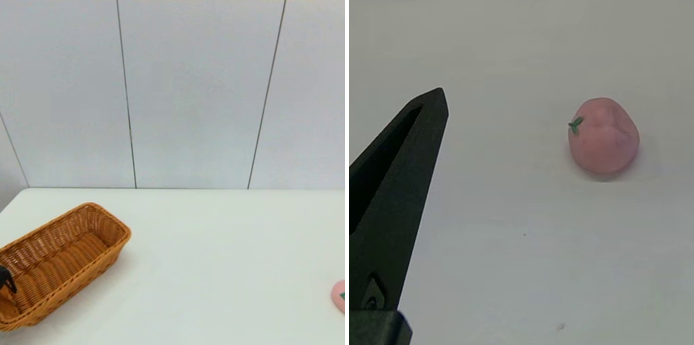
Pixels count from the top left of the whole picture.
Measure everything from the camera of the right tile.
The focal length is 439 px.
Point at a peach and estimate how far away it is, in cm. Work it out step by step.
Position in the image: (604, 136)
Opposite edges: (583, 169), (623, 108)
Apparent span = sqrt((623 - 583)**2 + (169 - 108)**2) = 73 px
Physical span ~ 7.8 cm
Distance from the camera = focal length * physical span / apparent span = 439 * 7.8 / 73 = 46.9 cm
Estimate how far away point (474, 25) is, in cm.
69.5
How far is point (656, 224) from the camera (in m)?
0.420
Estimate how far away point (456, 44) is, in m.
0.658
